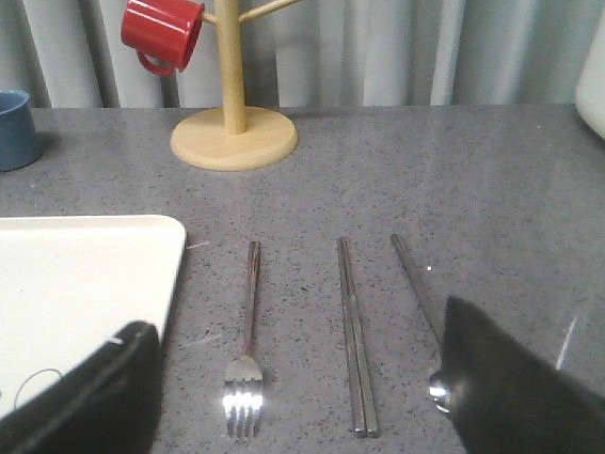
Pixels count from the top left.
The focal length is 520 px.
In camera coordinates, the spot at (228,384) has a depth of 34.4 centimetres.
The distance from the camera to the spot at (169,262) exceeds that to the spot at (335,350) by 7.2 centimetres.
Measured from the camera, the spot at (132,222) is 47.3 centimetres away.
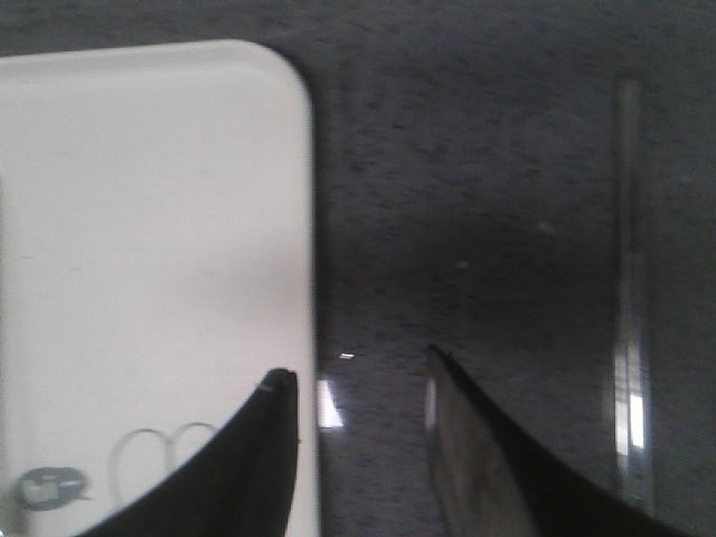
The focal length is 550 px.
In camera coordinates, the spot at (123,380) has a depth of 23.3 centimetres.
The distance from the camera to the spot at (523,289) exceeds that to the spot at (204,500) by 16.5 centimetres.
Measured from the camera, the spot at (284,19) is 23.6 centimetres away.
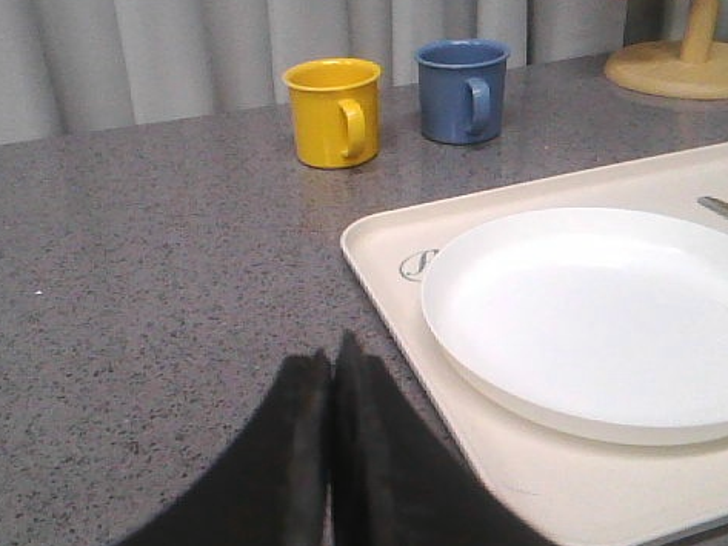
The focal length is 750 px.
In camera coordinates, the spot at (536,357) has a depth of 37.6 centimetres.
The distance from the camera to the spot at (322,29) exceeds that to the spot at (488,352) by 34.3 centimetres.
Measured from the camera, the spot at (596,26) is 81.1 centimetres away.
